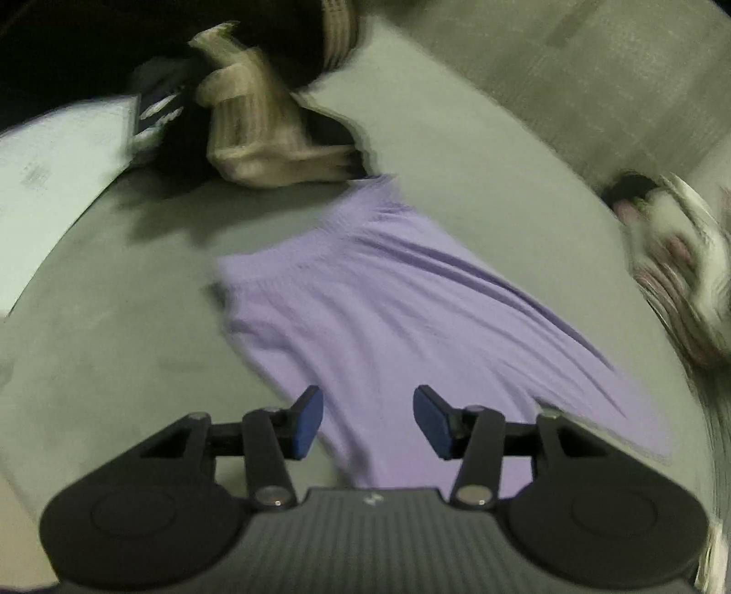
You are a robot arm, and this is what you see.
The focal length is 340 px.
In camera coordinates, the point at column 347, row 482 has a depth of 7.4 in.
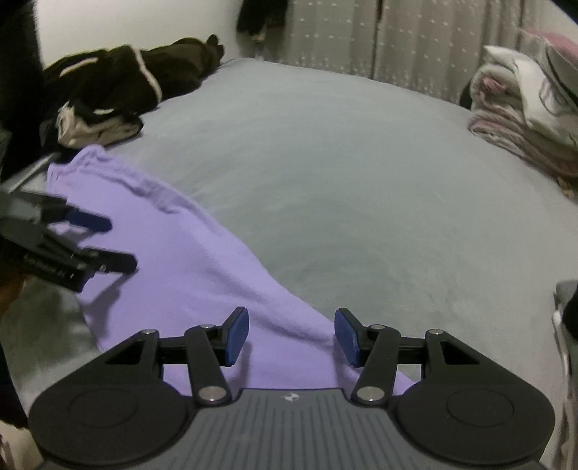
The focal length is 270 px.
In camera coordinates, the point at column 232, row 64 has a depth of 52.7 in.
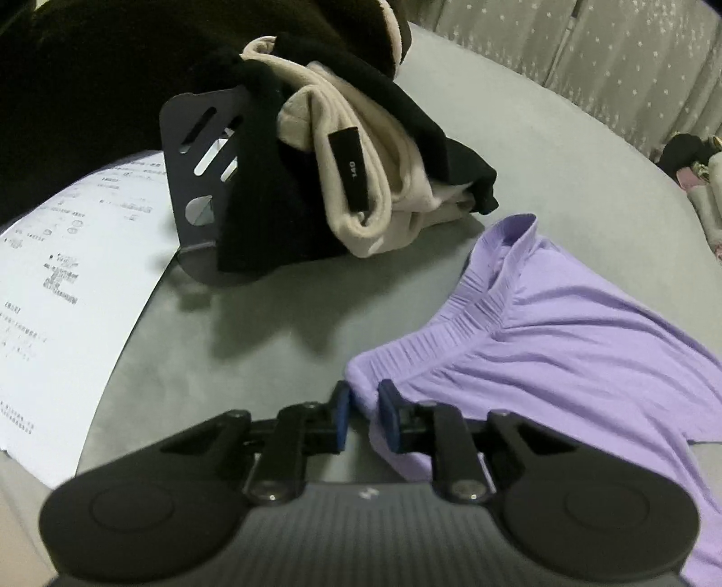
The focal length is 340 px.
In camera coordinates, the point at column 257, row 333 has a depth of 7.0 in.
